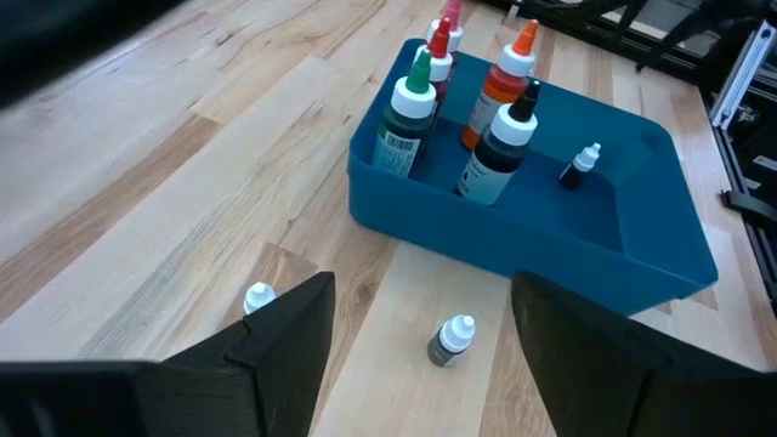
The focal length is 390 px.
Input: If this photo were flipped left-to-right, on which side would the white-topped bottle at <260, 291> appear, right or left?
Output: Right
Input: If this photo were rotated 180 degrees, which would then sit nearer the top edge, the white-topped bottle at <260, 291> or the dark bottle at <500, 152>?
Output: The white-topped bottle
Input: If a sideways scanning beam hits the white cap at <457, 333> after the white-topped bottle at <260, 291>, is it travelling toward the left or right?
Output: Right
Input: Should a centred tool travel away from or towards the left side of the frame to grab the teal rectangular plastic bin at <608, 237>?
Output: Away from
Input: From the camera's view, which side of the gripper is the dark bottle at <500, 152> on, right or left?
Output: Right
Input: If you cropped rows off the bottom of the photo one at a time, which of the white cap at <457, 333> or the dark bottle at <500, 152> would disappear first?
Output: The white cap
